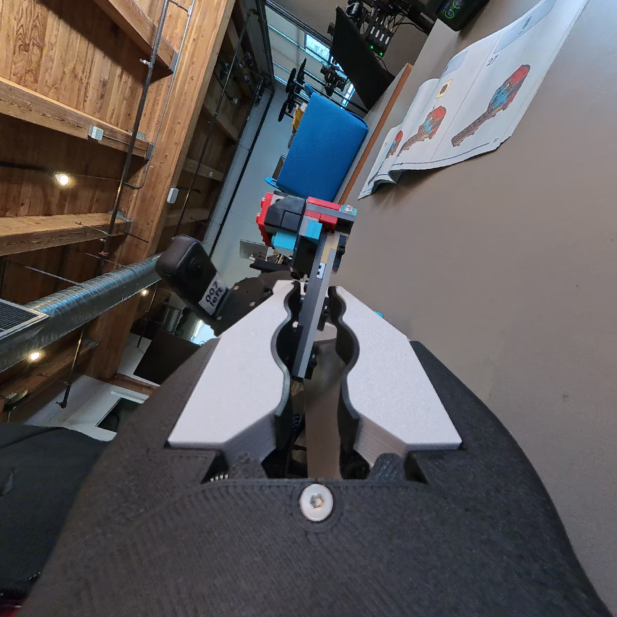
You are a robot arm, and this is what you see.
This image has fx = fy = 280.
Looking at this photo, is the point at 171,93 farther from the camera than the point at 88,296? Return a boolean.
true
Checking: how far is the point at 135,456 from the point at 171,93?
539.7 centimeters
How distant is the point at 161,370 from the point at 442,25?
259.9 centimeters
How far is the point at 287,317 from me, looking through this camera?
10.5 centimeters
